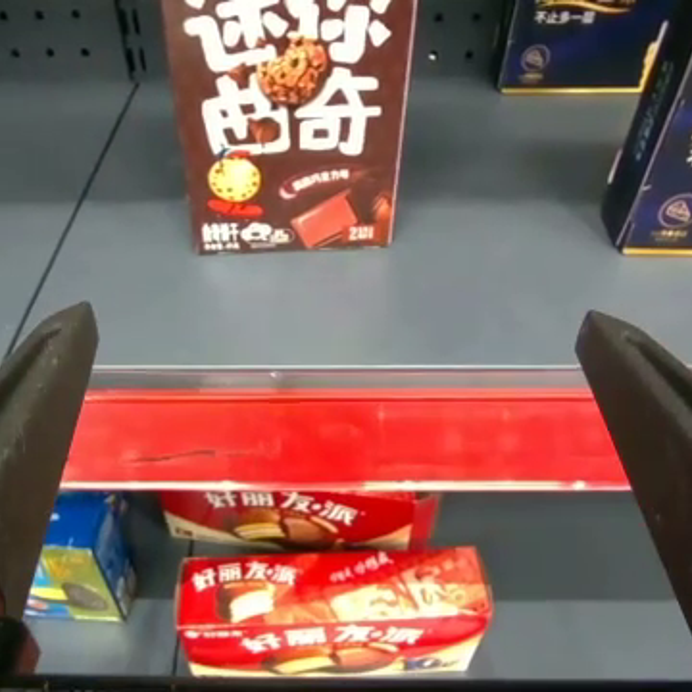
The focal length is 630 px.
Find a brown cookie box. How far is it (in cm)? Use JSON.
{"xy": [291, 118], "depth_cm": 25.0}
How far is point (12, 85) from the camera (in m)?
0.435
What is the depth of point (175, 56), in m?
0.233
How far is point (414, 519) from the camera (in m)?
0.566
